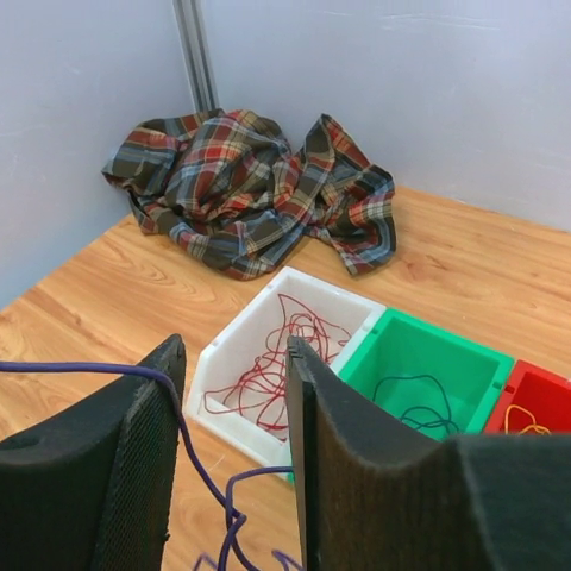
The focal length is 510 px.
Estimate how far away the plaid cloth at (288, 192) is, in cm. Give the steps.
Physical size ≈ 38.7 cm
Edge pixels: (129, 197), (394, 190)
Size in pixels = √((394 - 129)² + (197 - 190)²) = 265 px
Distance from the camera = focal length · physical size / size in pixels = 510 · 38.7 / 265 = 74.5 cm
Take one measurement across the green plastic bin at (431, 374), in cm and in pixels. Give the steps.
Physical size ≈ 11.9 cm
Edge pixels: (357, 348), (493, 406)
Size in pixels = √((493 - 357)² + (406 - 348)²) = 148 px
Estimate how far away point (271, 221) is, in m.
0.673
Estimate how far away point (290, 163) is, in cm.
74.8
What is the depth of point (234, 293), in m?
0.649
